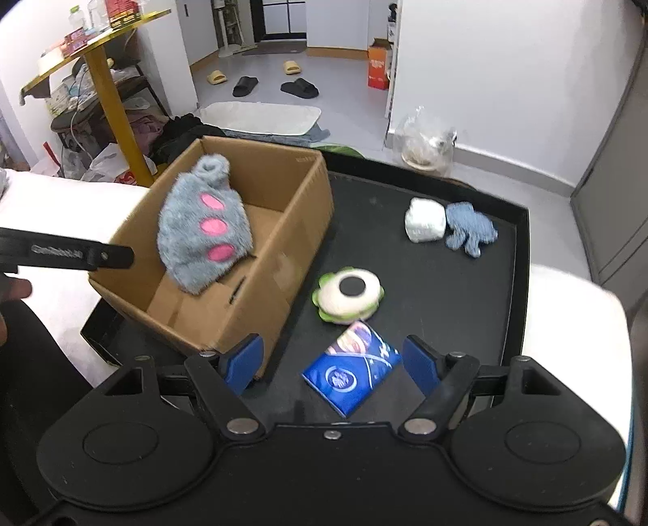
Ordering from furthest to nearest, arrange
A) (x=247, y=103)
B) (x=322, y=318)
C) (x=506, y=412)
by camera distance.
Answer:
(x=247, y=103) > (x=322, y=318) > (x=506, y=412)

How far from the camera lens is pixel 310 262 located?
0.955 ft

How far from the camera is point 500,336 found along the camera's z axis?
0.267 meters

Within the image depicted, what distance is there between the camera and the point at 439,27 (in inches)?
28.91

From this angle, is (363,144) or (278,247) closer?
(278,247)

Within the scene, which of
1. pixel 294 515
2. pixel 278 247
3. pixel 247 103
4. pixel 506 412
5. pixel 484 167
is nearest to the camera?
pixel 294 515

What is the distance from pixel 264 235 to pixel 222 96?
1.711 m

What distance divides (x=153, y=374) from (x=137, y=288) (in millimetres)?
246

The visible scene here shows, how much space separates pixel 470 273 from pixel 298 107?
1.426m

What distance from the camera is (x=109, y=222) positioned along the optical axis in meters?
0.372

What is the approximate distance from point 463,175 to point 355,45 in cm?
150.5

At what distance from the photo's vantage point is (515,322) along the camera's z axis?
257 millimetres

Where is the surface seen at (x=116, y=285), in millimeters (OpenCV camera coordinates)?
(-210, 18, 237)

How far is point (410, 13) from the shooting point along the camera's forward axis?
722mm

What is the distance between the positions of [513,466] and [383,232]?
1.021 feet

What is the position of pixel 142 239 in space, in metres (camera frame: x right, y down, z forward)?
(-0.193, -0.028, 0.262)

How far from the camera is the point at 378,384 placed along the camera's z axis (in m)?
0.249

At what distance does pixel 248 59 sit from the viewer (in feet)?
6.529

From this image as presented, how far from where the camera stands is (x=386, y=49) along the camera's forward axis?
1363 millimetres

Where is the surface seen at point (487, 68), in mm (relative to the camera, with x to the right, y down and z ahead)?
(551, -711, 795)

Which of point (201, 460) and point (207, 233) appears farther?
point (207, 233)

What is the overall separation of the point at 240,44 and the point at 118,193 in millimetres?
2818

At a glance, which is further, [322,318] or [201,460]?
[322,318]
